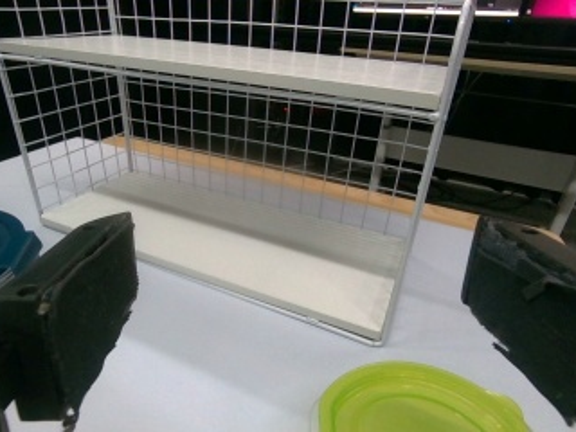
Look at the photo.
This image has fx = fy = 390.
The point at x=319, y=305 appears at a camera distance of 338 millimeters.
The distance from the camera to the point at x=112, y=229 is 83 millimeters.
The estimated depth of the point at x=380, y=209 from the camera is 514 millimeters.
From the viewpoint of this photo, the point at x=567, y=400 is 70 millimeters away.
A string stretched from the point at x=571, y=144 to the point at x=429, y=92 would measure 1984 millimeters.
